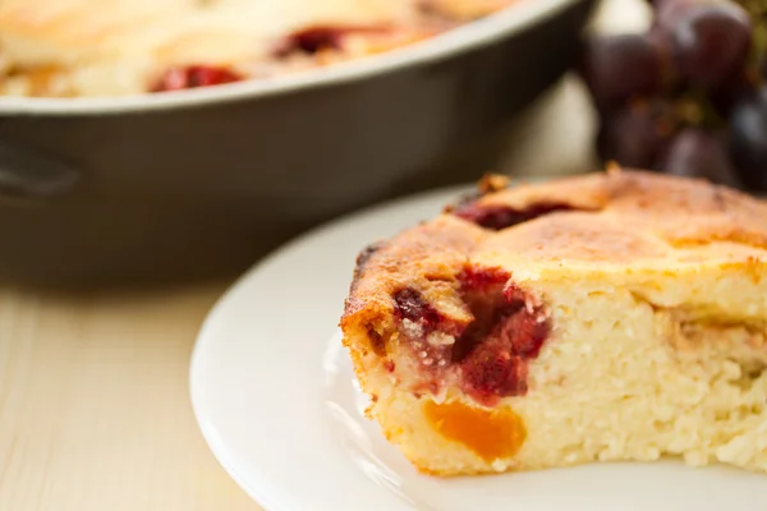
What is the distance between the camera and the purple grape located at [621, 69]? 43cm
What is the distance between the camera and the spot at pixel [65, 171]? 38cm
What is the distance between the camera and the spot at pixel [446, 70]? 40cm
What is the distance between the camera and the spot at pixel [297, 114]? 39cm
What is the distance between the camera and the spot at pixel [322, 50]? 43cm
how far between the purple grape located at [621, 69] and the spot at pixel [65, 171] 15cm
